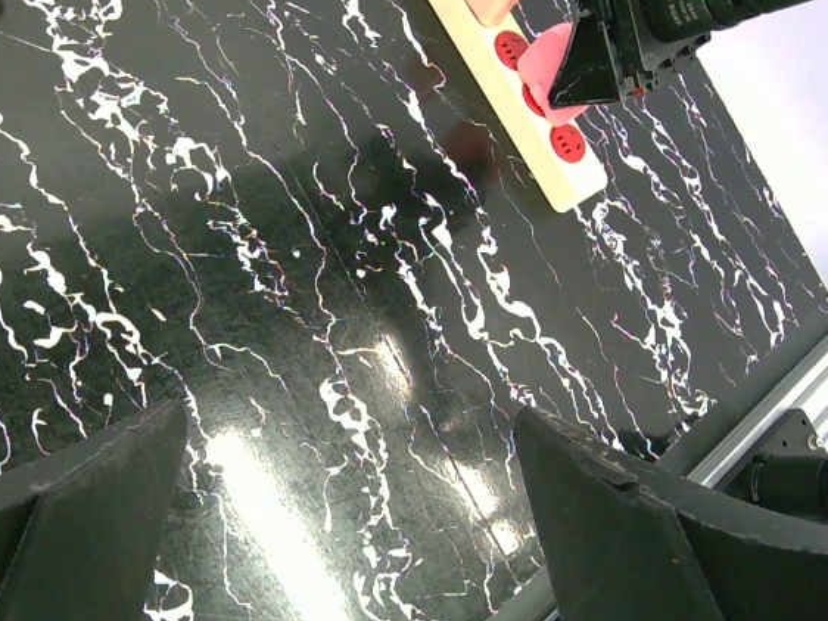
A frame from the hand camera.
With the gripper as reference, the pale pink block at pixel (538, 65) sits to the right.
The remaining forward travel before the fingers are even with the pale pink block at pixel (538, 65) is 38.3 cm.
